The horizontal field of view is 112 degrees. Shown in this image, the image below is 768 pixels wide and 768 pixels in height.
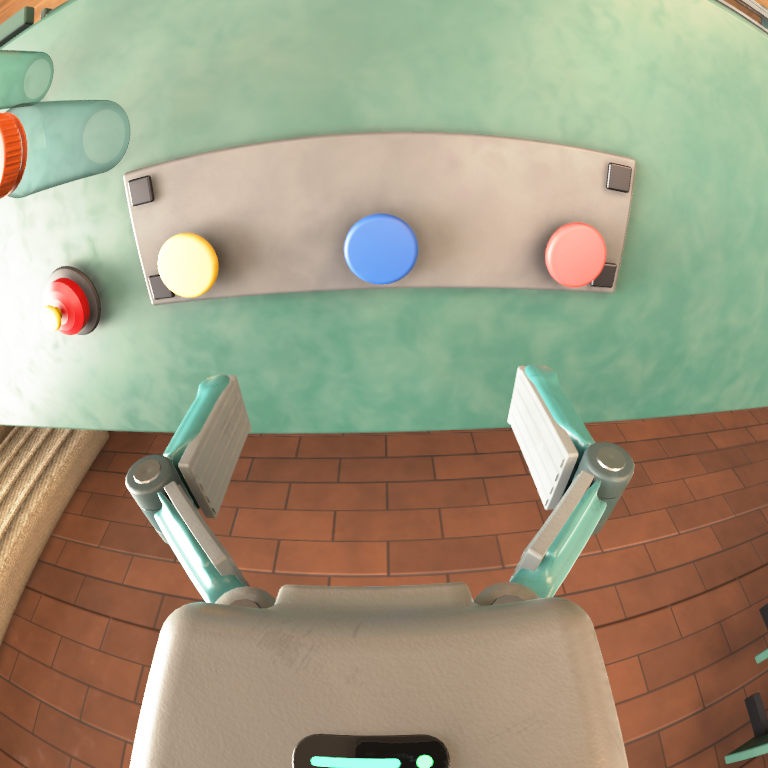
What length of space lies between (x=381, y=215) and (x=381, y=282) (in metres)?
0.052

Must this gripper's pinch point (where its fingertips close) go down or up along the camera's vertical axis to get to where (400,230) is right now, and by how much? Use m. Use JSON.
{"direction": "up", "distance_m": 0.116}

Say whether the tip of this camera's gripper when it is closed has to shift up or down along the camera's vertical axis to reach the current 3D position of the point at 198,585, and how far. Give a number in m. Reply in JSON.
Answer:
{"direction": "down", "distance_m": 0.040}

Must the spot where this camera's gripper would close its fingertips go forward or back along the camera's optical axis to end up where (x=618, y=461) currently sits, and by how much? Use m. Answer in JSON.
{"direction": "back", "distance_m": 0.049}

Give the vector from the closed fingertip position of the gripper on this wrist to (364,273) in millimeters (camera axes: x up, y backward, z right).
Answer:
(89, -154, -13)

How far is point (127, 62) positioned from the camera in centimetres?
19.6

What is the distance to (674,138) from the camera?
0.767ft

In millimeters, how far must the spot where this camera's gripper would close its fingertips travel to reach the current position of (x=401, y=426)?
286

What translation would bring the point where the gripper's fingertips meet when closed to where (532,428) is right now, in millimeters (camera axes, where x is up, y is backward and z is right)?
(-9, 20, 49)

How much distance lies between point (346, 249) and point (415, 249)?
51 millimetres

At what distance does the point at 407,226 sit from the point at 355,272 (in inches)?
2.08

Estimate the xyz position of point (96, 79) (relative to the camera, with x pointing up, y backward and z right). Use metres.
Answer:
(0.263, -0.198, -0.248)

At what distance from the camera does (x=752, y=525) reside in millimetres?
801

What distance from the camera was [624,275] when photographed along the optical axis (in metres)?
0.316

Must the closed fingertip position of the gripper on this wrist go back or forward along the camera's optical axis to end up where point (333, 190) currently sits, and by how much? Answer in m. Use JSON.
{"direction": "forward", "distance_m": 0.136}

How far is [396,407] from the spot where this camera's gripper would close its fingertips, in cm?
26.8

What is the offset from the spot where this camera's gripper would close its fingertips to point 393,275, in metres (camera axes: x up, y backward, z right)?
(0.087, -0.155, 0.010)

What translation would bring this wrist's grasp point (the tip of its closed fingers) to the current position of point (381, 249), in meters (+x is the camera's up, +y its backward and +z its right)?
(0.104, -0.143, 0.000)

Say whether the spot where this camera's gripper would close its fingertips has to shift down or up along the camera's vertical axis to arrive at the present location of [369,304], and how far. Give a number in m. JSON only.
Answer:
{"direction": "up", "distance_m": 0.074}

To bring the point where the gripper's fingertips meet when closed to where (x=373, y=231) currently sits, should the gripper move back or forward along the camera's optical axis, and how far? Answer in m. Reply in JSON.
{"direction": "forward", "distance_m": 0.135}
